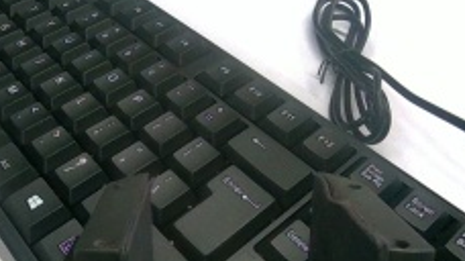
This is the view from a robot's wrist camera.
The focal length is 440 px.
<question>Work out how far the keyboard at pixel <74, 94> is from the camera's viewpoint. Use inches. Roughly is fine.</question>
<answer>Maybe 8 inches.</answer>
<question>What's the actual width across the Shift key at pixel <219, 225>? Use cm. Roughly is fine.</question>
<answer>I'd put it at 2 centimetres.</answer>
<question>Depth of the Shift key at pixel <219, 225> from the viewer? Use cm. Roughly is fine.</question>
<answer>Maybe 15 centimetres.</answer>
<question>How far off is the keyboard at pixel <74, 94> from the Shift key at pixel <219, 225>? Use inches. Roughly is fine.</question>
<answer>Approximately 4 inches.</answer>
